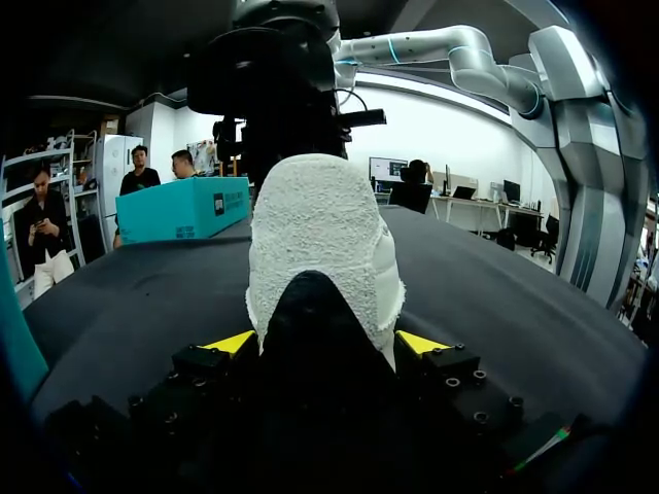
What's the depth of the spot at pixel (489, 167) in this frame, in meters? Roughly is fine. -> 3.01 m
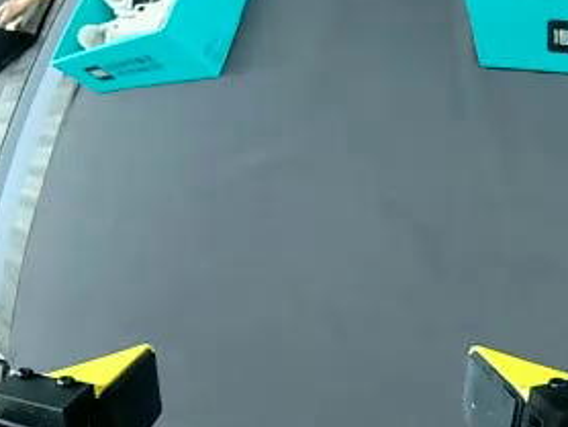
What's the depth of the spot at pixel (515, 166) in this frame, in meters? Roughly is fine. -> 0.40 m
